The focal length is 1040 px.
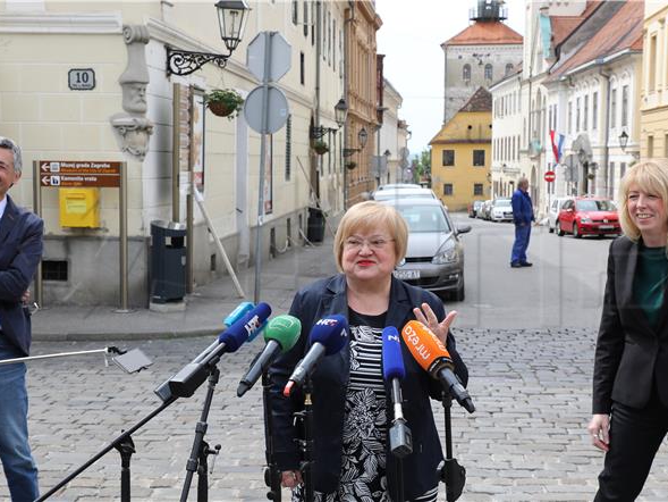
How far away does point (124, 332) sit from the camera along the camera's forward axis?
11498 millimetres

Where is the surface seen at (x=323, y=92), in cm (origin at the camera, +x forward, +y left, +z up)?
(3372, 33, 511)

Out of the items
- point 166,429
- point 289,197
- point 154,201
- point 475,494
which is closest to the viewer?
point 475,494

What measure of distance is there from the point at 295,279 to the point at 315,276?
0.70 meters

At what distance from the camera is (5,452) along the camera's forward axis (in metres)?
4.70

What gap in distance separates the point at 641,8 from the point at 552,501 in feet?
177

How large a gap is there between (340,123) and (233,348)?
33.5 meters

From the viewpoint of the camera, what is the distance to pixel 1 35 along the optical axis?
13064 millimetres

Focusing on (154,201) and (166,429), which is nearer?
(166,429)

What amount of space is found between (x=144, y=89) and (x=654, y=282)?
33.0ft

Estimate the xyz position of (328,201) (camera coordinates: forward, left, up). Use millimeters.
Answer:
(35939, 195, 1699)

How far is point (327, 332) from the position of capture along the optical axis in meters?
3.18

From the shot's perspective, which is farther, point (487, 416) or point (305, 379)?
point (487, 416)

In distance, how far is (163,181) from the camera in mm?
14178

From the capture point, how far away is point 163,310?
13.0 metres

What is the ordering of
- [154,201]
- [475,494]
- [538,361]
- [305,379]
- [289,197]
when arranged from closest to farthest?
1. [305,379]
2. [475,494]
3. [538,361]
4. [154,201]
5. [289,197]

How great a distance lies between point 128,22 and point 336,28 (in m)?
26.5

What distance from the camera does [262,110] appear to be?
12.2 metres

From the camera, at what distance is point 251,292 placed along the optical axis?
15633 millimetres

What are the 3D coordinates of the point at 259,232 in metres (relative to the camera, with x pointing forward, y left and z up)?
(12.56, 0.90, 0.23)

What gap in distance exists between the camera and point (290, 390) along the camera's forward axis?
10.00 feet

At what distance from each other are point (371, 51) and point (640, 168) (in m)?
54.5

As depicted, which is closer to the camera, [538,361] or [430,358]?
[430,358]
